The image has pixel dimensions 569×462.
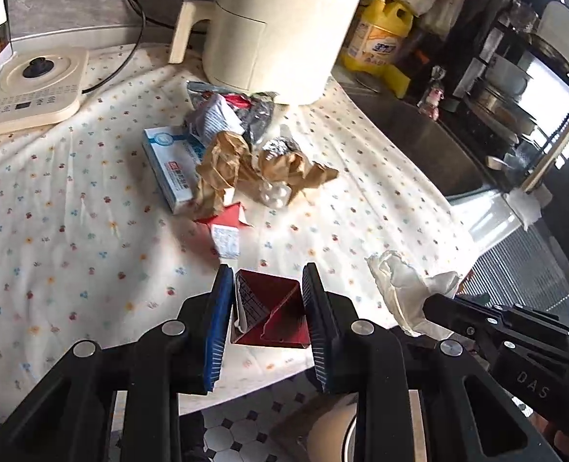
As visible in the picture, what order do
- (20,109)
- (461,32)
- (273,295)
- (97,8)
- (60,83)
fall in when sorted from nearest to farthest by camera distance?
(273,295) → (20,109) → (60,83) → (97,8) → (461,32)

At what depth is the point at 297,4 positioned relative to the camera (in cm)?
30.8

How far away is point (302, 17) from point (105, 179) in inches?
12.69

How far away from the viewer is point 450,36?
2.000 ft

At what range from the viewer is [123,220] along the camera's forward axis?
25.4 centimetres

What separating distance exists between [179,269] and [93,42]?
1.618 ft

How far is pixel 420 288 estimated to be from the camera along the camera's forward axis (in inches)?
7.20

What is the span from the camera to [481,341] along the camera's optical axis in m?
0.135

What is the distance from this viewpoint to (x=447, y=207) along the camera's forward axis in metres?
0.417

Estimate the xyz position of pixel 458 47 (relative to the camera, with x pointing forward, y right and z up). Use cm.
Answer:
(61.5, 50.3, 49.2)

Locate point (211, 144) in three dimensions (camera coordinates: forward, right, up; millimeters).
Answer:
(265, -68, 81)

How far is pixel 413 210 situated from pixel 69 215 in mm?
415

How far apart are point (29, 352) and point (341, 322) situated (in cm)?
23.3

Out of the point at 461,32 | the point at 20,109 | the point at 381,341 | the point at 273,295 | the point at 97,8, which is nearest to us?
the point at 381,341

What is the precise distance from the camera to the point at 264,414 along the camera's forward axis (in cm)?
98.3

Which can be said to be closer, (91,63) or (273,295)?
(273,295)

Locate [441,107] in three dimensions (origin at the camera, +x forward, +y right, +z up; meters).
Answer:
(0.686, 0.439, 0.324)

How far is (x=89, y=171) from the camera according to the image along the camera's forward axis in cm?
26.9

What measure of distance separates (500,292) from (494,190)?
48.4 centimetres

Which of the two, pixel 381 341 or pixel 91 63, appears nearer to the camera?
pixel 381 341

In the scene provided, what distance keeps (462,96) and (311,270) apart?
0.802 metres

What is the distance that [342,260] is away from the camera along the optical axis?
30.8cm

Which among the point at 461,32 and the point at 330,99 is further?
the point at 461,32
